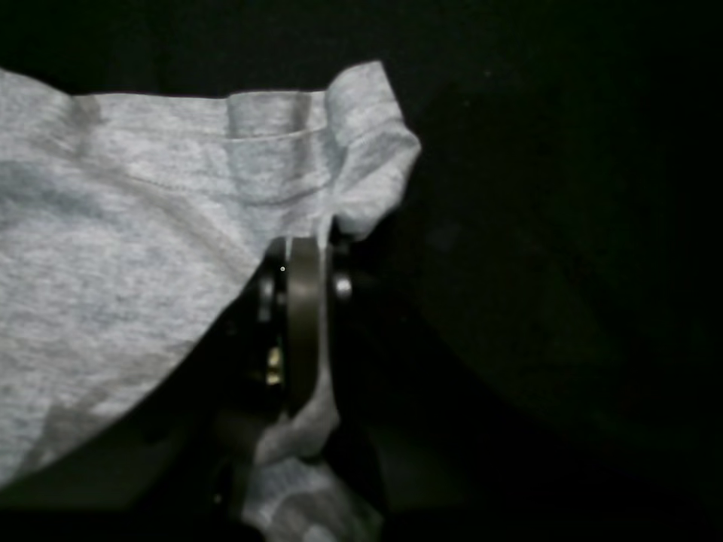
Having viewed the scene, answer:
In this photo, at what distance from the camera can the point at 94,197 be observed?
0.112 m

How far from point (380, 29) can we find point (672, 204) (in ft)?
0.361

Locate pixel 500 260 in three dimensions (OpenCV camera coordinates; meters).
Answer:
(0.045, -0.004, 0.141)

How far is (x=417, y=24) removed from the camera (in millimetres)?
141

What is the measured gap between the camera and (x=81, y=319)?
4.41 inches

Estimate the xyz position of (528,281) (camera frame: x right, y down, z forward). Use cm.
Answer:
(5.3, 0.3, 14.1)

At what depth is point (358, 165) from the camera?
0.374 ft

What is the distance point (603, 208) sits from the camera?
5.59 inches

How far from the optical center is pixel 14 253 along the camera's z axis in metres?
0.112

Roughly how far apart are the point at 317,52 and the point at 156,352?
11.1cm

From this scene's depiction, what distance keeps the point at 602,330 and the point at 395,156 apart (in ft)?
0.290

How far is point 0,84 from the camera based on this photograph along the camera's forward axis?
4.41 inches

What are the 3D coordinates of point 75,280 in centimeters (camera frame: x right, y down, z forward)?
(-8.3, 0.3, 11.2)

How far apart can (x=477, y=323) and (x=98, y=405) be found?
0.117 meters

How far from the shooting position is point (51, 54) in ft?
0.452

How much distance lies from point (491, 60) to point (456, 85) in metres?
0.014

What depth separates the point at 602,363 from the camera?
5.56 inches
